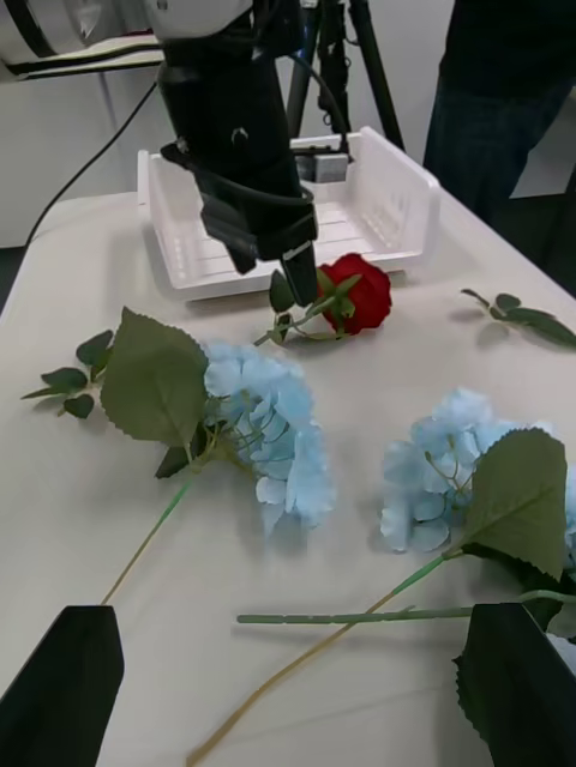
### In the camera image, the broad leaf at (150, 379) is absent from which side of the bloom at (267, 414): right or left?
Right

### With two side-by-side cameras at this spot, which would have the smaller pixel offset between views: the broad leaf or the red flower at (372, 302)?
The red flower

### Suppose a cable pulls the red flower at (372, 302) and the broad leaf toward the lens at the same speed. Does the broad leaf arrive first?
Yes

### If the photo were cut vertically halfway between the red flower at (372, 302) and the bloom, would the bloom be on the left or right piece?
Left

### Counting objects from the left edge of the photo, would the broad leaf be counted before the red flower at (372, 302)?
Yes

